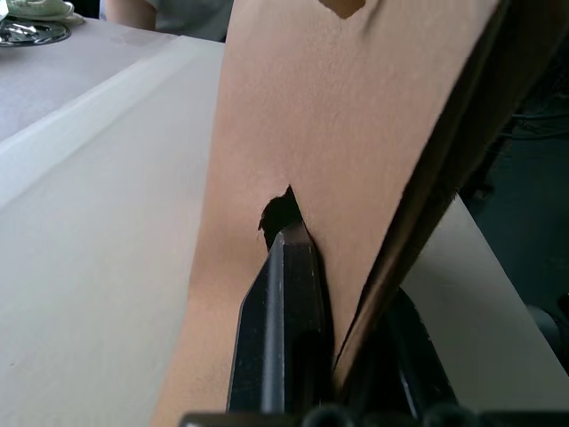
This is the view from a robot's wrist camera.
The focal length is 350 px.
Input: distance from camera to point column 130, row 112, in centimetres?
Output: 33.9cm.
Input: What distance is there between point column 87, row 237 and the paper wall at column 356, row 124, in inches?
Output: 7.5in.
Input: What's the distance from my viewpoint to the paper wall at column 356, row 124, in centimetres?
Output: 6.3cm.
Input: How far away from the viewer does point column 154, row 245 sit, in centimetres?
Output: 20.5cm.
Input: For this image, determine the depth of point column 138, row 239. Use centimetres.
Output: 20.8cm.
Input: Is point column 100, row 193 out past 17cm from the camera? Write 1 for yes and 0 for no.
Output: 1
